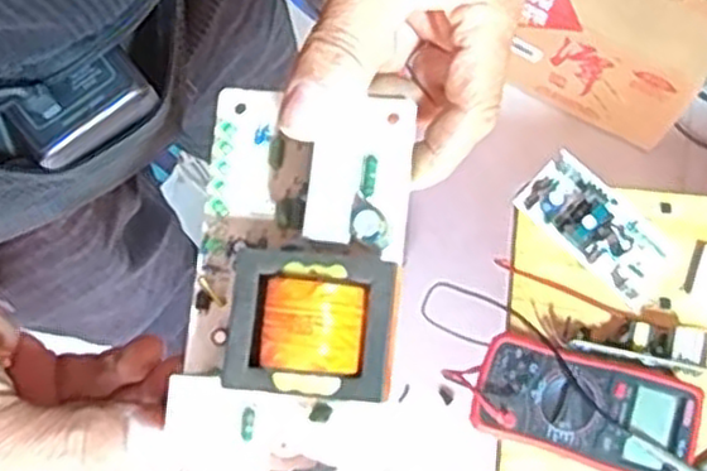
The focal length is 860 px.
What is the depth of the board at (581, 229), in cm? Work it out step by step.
Opposite edges: (532, 178), (659, 288)
True span ≈ 15.1 cm
Span in pixels = √((659 − 532)² + (288 − 178)²) = 168 px
Distance from the camera = focal length × true span ÷ span in pixels = 860 × 15.1 ÷ 168 = 77.3 cm
